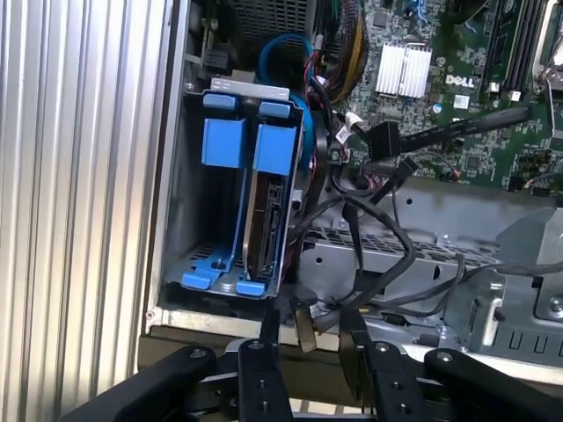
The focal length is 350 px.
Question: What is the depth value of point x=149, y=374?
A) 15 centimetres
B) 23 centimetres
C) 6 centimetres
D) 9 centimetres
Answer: D) 9 centimetres

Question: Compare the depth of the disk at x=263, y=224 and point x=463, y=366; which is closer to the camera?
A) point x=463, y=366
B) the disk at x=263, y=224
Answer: A) point x=463, y=366

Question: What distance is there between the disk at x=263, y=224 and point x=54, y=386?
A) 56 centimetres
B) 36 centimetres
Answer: B) 36 centimetres

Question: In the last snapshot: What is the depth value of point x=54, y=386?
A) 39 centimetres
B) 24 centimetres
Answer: A) 39 centimetres

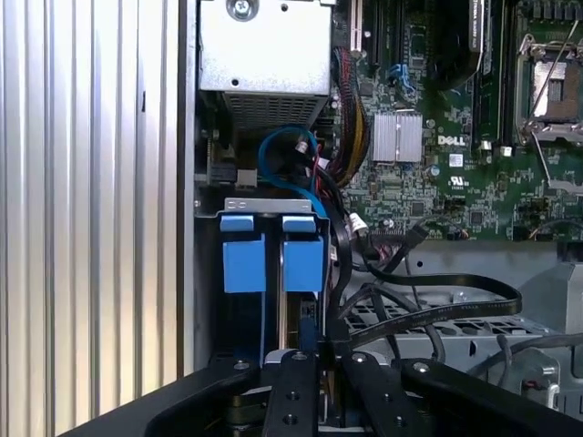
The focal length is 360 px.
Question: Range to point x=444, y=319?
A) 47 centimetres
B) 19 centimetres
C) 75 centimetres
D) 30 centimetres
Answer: B) 19 centimetres

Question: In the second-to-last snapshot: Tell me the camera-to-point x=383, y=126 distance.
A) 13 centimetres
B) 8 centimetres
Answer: A) 13 centimetres

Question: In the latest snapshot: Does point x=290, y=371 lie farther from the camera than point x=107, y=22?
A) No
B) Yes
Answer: A) No

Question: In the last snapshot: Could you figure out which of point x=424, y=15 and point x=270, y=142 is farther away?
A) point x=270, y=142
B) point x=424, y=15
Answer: B) point x=424, y=15

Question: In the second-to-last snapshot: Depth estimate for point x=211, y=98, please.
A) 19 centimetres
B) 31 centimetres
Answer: A) 19 centimetres

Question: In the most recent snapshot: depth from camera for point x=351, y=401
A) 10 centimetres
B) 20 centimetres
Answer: A) 10 centimetres

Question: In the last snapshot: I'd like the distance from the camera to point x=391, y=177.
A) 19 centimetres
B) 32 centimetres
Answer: B) 32 centimetres

